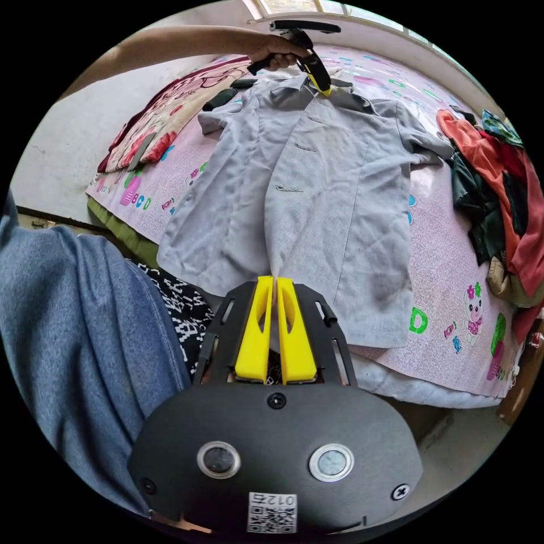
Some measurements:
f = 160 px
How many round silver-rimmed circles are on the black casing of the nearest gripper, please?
There are two.
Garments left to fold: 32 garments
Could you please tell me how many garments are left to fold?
There are 32 garments left to fold.
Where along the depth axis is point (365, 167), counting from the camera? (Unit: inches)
10.1
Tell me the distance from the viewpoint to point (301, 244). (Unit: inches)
10.5
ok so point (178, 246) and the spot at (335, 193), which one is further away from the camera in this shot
point (178, 246)
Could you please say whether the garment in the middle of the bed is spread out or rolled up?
It is spread out.
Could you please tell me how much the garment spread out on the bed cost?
I'm sorry, but the photo doesn't show what the garment cost.
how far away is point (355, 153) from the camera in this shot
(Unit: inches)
10.3
